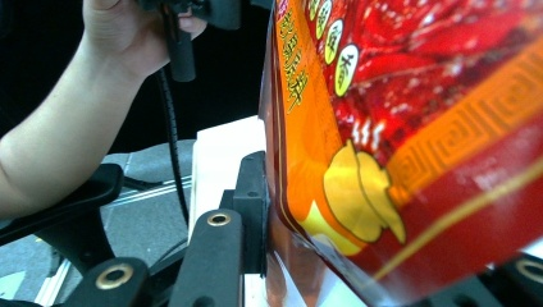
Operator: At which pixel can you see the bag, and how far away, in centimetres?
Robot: <415, 147>, 5 cm
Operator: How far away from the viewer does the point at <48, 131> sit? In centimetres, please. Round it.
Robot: around 31 cm
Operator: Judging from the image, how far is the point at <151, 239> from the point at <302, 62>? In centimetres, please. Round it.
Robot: around 126 cm
